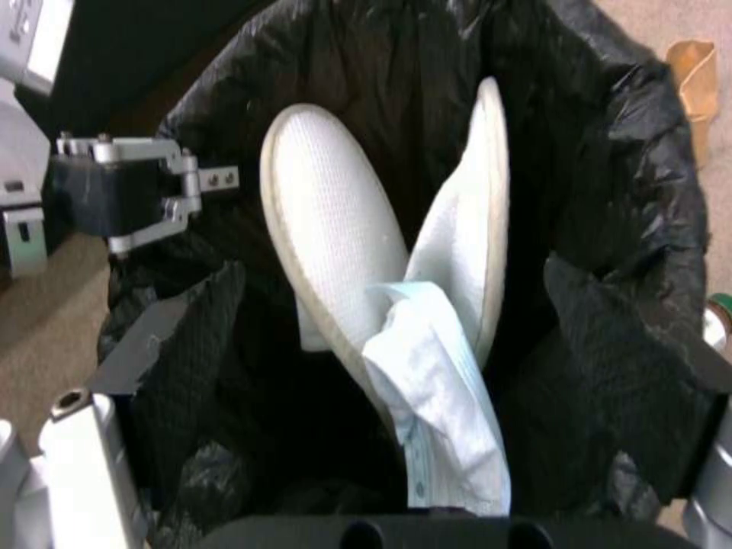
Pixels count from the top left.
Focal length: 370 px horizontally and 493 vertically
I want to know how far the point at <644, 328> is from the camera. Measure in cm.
About 8.3 cm from the camera.
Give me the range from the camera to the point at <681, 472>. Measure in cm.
It's roughly 7.4 cm from the lens.
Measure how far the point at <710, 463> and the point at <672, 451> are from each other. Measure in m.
Estimated: 0.006 m.
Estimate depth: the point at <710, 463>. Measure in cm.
It's 7.1 cm away.
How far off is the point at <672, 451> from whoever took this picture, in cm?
Depth: 7.6 cm.
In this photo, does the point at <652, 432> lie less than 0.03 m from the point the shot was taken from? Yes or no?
No.
